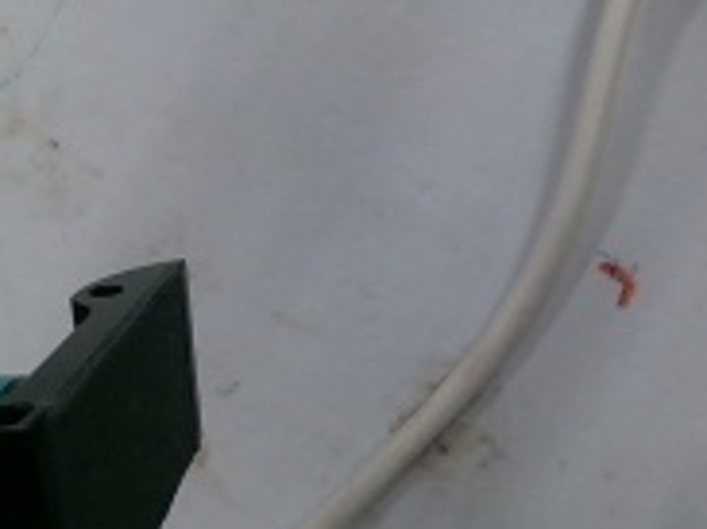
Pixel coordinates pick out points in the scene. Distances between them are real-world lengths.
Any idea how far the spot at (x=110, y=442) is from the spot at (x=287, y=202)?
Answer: Close to 125 mm.
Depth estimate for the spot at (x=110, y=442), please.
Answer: That's 85 mm.
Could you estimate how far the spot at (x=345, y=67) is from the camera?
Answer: Around 203 mm.
